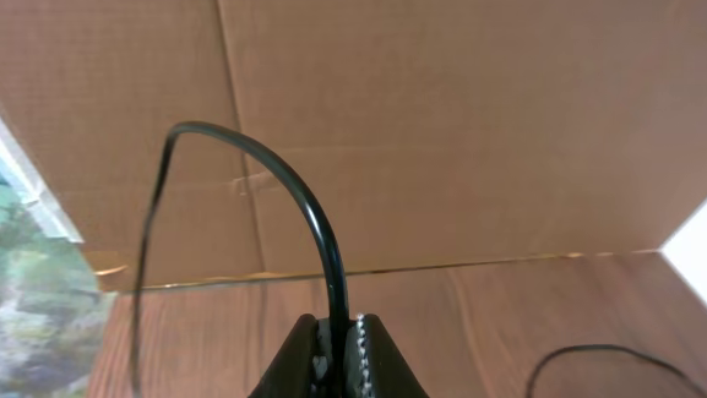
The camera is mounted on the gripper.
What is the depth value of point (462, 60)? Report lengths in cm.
35.7
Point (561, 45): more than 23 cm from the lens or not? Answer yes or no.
yes
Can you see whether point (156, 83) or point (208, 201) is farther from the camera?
point (208, 201)
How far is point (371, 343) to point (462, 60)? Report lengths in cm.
33.1
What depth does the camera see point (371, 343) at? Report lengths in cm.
7.8
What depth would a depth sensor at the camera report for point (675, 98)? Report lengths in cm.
41.7
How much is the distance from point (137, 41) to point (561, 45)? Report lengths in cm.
36.1
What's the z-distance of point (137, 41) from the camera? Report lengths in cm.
30.8
